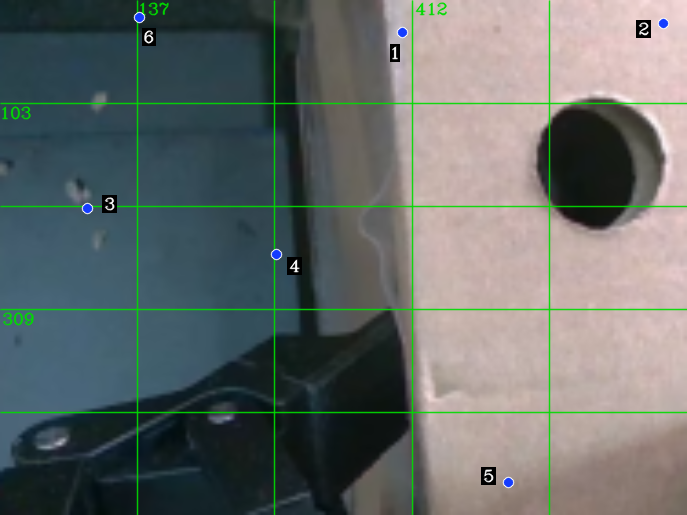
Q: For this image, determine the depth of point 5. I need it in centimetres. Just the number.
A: 11
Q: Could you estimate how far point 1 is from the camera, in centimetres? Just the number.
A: 12
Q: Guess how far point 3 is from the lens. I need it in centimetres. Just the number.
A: 36
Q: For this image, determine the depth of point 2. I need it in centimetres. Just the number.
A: 11
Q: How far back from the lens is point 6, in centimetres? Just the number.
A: 33
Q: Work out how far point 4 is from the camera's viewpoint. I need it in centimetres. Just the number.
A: 37
